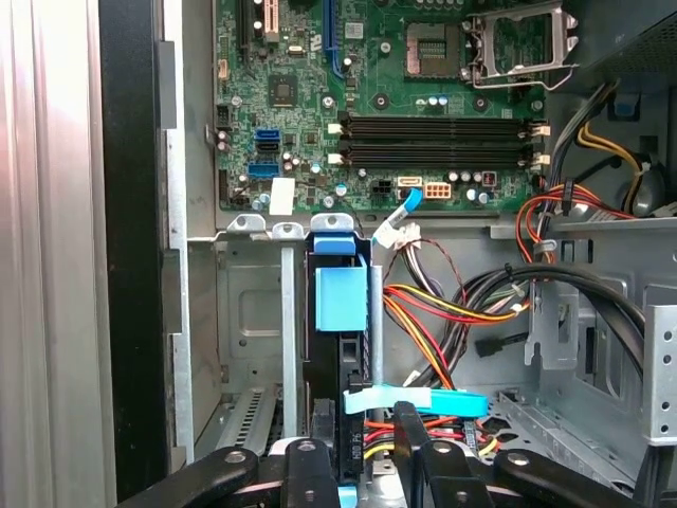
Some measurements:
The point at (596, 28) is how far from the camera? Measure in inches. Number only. 11
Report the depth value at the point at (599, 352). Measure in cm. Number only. 33
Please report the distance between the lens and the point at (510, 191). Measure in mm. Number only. 318
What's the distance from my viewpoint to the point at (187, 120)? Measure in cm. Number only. 24
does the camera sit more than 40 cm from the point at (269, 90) No
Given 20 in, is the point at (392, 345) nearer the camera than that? Yes
